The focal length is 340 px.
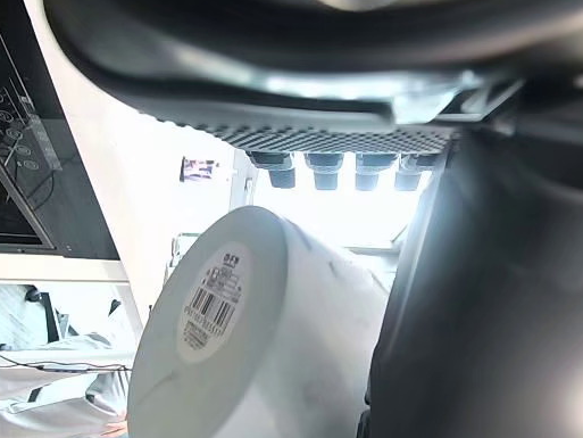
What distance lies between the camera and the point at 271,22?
0.152 feet

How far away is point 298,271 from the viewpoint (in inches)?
3.79

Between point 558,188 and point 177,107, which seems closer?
point 558,188

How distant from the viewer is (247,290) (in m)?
0.101

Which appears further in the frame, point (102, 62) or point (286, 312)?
point (286, 312)

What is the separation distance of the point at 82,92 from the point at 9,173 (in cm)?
20.9

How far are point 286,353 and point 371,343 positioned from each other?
0.030m

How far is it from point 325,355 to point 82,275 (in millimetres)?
712

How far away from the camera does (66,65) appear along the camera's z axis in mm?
322

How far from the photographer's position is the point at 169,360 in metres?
0.111

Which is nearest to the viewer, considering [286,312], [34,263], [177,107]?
[177,107]

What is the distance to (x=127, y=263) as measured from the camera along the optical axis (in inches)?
25.79

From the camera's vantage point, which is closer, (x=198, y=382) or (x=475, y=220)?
(x=475, y=220)

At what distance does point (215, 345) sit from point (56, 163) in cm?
44.9

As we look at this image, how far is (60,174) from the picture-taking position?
465 mm

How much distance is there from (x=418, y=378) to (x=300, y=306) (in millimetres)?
43

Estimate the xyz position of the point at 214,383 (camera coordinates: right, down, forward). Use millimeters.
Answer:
(-20, 44, 94)

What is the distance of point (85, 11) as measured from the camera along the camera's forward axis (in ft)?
0.163

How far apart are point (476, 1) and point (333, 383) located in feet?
0.302

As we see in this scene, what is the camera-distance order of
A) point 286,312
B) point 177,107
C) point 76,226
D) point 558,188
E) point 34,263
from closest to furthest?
point 558,188 → point 177,107 → point 286,312 → point 76,226 → point 34,263

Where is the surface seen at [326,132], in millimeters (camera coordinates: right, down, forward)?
(7, -17, 67)

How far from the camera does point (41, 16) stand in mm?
281

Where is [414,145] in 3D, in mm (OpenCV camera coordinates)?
(26, -15, 69)
